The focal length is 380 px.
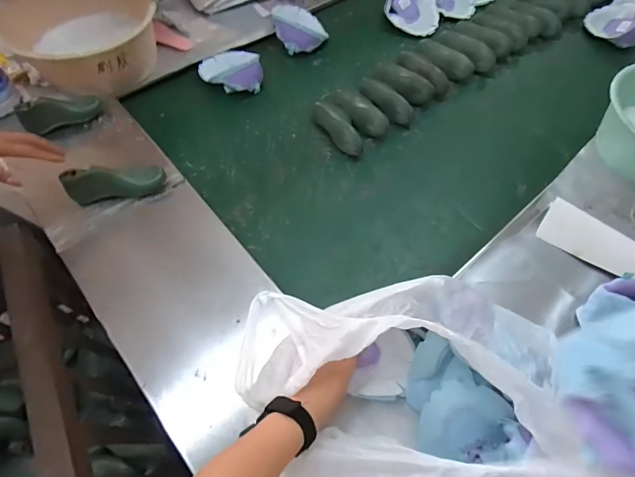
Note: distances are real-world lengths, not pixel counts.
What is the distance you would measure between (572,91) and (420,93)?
1.420ft

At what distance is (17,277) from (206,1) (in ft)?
2.622

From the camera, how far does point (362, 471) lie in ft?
1.389

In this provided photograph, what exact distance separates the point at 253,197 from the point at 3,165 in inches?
17.98

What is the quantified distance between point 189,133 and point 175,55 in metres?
0.221

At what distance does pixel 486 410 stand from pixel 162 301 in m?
0.507

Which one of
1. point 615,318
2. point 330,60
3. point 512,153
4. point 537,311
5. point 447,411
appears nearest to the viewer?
point 615,318

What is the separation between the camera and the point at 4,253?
610 mm

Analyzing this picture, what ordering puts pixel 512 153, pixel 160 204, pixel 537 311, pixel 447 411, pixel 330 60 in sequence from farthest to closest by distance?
pixel 330 60 → pixel 512 153 → pixel 160 204 → pixel 537 311 → pixel 447 411

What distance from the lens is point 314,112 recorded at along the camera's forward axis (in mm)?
870

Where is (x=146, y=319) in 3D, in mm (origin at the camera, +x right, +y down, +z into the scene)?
(-261, 125, 621)

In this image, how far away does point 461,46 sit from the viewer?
0.941 meters

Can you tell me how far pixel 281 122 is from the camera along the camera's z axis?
0.881 m

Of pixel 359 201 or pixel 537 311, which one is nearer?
pixel 537 311

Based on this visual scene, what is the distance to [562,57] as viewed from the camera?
1000 mm

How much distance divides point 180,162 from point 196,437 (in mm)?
518

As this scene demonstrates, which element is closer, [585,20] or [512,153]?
[512,153]

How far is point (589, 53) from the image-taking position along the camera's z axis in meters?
1.015

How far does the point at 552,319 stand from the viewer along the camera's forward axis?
0.607m

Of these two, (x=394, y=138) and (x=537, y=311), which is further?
(x=394, y=138)

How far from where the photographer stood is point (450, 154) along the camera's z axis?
0.834 m

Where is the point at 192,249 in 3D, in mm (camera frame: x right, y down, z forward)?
(-212, 19, 685)

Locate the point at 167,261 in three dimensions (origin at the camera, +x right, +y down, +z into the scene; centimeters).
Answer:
(-24.7, 3.8, 66.6)
